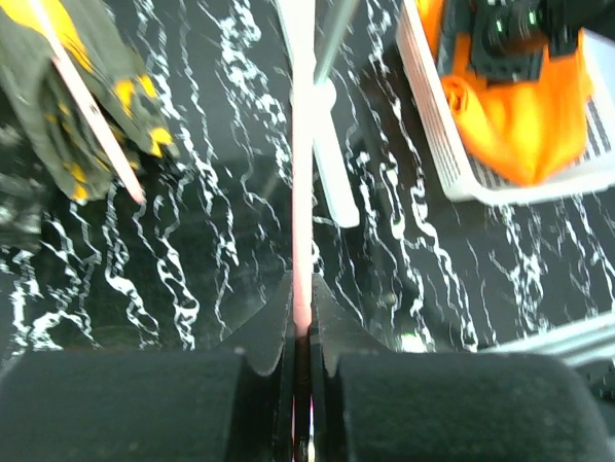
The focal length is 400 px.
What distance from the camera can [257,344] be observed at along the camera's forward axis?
87 mm

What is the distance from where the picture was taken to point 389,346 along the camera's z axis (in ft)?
0.273

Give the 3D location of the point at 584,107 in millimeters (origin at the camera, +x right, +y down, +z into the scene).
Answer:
(369, -164, 524)

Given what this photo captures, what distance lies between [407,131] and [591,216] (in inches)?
12.90

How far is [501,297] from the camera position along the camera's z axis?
0.546m

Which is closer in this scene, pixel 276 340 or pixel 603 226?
pixel 276 340

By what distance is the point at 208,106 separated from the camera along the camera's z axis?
1.712 ft

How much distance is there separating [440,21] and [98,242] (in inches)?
19.82

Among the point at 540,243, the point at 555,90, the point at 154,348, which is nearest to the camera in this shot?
the point at 154,348

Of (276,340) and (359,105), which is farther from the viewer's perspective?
(359,105)

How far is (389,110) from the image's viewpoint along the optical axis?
584 millimetres

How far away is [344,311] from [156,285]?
15.39 inches

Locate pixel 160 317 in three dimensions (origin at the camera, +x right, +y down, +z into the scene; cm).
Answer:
(-16.2, 9.6, 44.4)

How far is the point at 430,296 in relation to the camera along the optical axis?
1.716ft

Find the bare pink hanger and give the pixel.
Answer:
(301,187)

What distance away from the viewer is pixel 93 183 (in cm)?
45.2

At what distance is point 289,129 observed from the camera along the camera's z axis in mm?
540

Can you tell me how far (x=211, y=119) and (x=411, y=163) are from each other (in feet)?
0.922
